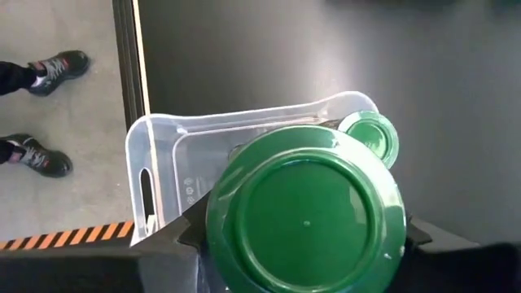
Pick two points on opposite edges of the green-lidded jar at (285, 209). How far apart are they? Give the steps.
Actual span ≈ 4.9 cm
Opposite edges: (207, 209), (403, 209)
Span in the image = 403 − 207 = 196 px
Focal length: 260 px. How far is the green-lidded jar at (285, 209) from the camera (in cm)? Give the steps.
Depth = focal length × actual span / span in the image = 260 × 4.9 / 196 = 6.5 cm
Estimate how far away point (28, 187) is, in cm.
107.1
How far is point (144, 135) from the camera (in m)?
0.216
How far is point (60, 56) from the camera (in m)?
1.051
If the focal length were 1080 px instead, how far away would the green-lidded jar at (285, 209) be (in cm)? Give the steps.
Depth = focal length × actual span / span in the image = 1080 × 4.9 / 196 = 27.0 cm
